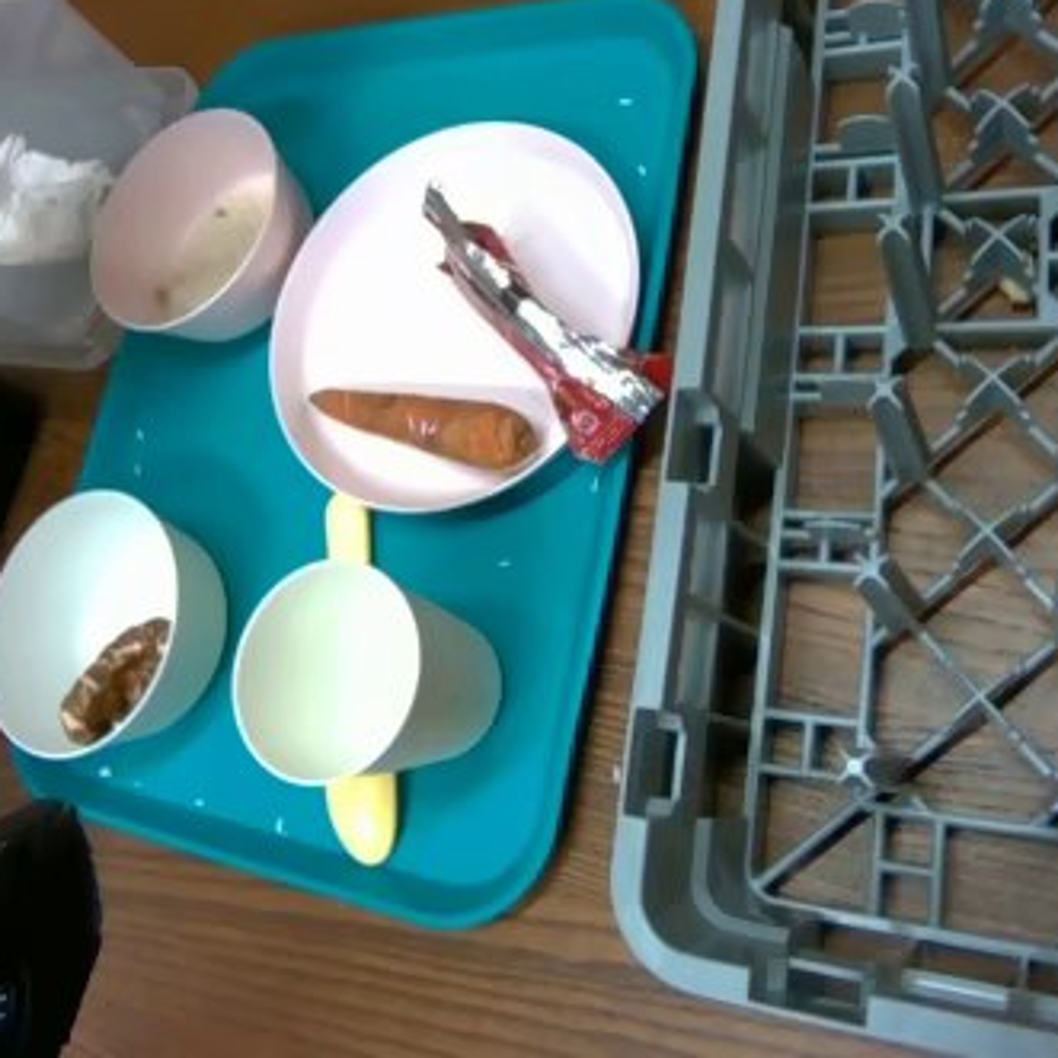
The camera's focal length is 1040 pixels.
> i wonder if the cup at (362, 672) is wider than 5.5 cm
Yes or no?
Yes.
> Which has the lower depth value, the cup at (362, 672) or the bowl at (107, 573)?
The cup, by the look of it.
